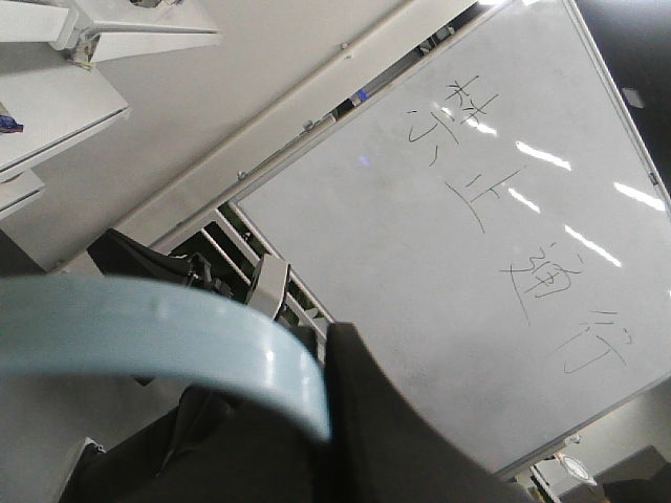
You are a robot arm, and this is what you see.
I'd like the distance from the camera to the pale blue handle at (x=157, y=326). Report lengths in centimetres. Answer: 7 centimeters
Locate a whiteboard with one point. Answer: (x=472, y=230)
